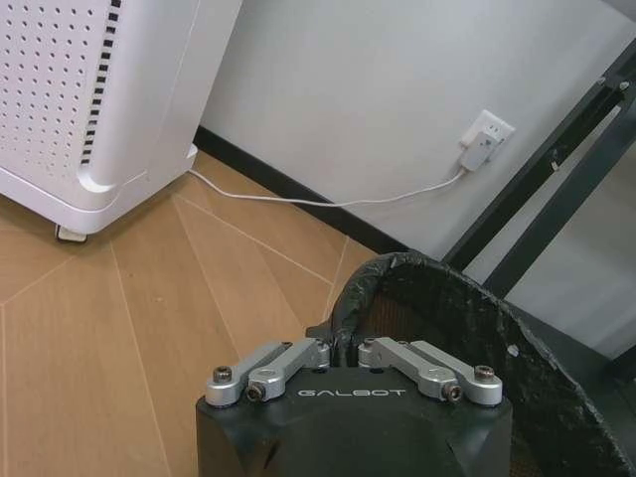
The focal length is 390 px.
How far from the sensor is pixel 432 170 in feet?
3.08

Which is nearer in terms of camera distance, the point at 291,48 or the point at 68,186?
the point at 68,186

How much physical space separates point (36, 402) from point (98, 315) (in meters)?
0.14

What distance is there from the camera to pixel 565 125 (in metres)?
0.72

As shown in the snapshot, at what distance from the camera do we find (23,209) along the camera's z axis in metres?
0.61

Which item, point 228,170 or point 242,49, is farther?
point 228,170

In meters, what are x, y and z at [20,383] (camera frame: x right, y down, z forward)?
(-0.335, 0.156, 0.435)

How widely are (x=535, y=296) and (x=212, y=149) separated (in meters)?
0.94

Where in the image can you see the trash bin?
(467, 348)

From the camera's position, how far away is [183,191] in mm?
858

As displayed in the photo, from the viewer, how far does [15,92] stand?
0.47 meters

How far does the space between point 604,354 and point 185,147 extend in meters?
1.20

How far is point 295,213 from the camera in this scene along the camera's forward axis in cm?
102.0

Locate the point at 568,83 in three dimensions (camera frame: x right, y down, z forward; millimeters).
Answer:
(514, -329, 802)

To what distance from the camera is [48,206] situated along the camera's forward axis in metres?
0.54

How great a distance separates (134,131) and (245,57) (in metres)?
0.48

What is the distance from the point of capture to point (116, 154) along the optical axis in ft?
1.69

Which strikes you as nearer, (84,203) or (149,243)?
(84,203)
